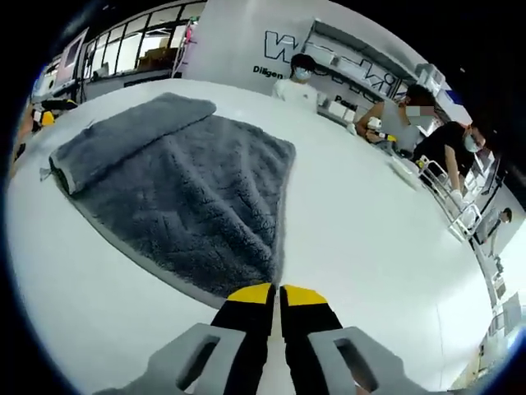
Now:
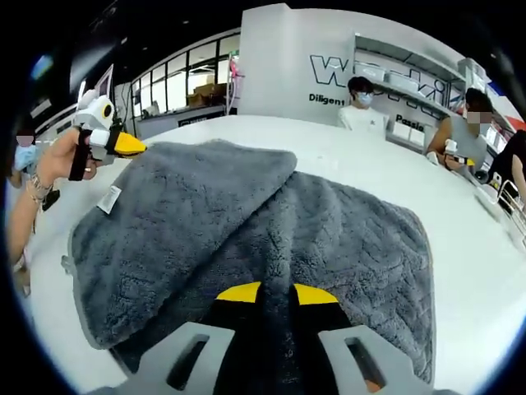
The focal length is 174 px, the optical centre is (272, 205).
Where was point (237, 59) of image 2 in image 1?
[195, 25]
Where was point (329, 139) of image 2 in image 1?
[250, 101]
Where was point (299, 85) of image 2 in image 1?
[247, 57]
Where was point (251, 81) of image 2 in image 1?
[202, 49]
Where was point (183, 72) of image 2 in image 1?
[140, 34]
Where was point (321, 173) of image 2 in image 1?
[229, 116]
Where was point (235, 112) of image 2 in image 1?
[179, 76]
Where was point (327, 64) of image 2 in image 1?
[280, 41]
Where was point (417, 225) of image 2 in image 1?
[288, 147]
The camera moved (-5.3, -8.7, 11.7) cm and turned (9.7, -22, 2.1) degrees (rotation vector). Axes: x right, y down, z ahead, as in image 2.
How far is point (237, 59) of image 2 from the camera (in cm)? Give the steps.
Match in image 1: (195, 25)
Lens distortion: too large to triangulate
Depth by eye ≈ 191.0 cm
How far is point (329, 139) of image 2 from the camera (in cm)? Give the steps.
Match in image 1: (250, 101)
Lens distortion: too large to triangulate
Depth by eye ≈ 53.1 cm
